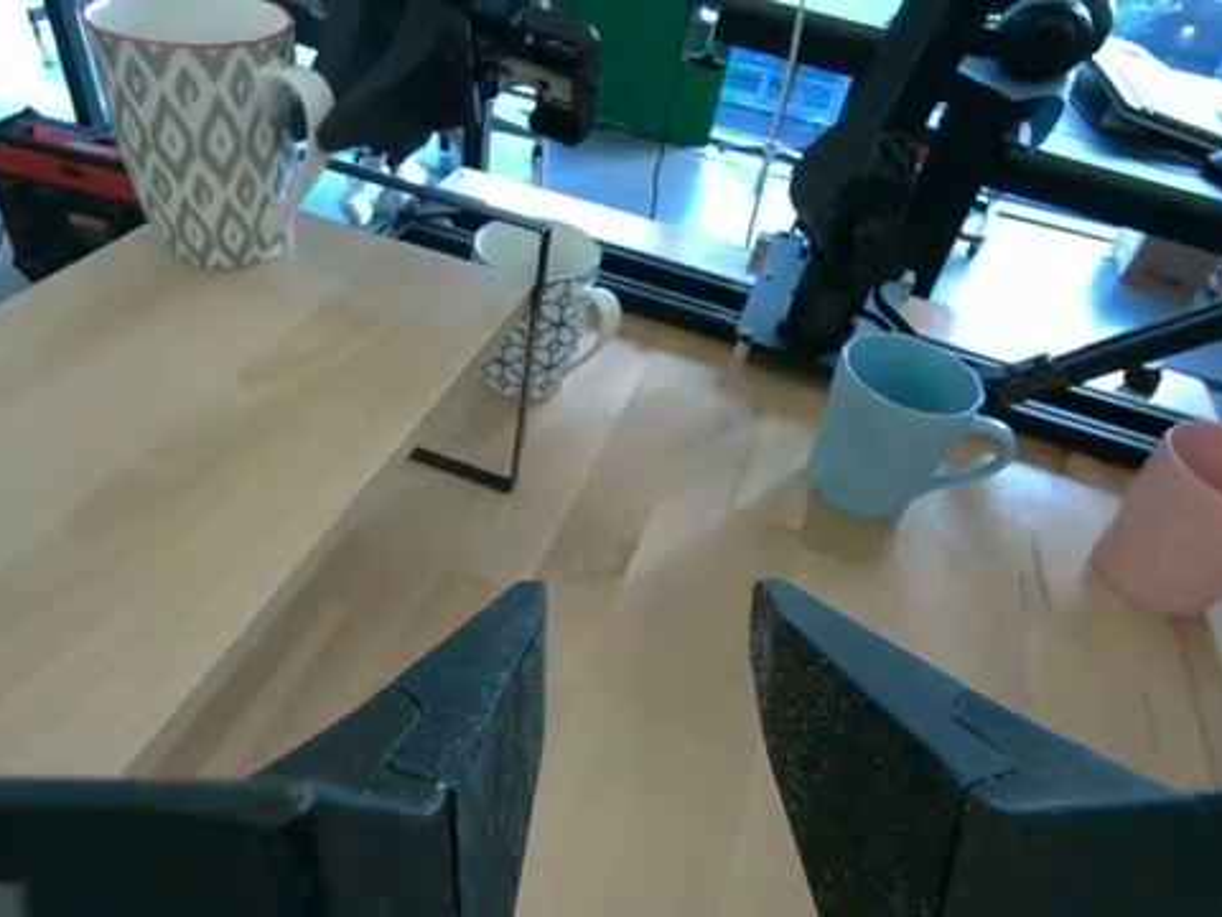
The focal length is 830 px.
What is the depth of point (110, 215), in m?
1.87
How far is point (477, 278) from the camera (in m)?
0.43
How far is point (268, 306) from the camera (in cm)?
38.4
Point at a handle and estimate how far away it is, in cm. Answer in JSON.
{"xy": [983, 429], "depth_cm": 50.5}
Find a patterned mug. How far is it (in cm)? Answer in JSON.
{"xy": [576, 294], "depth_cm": 53.6}
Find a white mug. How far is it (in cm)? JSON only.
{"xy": [197, 72], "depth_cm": 33.2}
